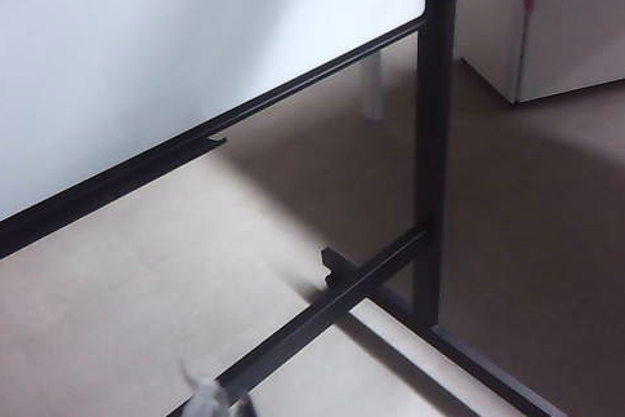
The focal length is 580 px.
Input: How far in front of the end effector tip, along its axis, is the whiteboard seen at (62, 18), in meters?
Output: Roughly 0.362m ahead of the tips.
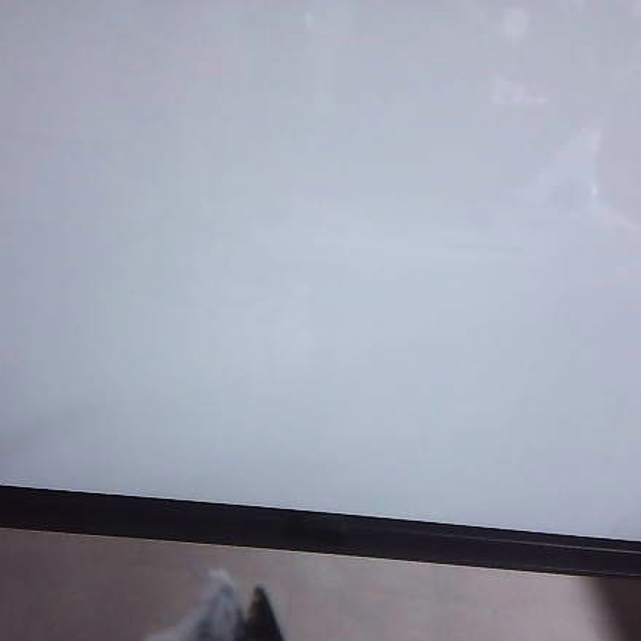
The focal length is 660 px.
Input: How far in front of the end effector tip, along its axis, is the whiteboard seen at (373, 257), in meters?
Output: Roughly 0.312m ahead of the tips.
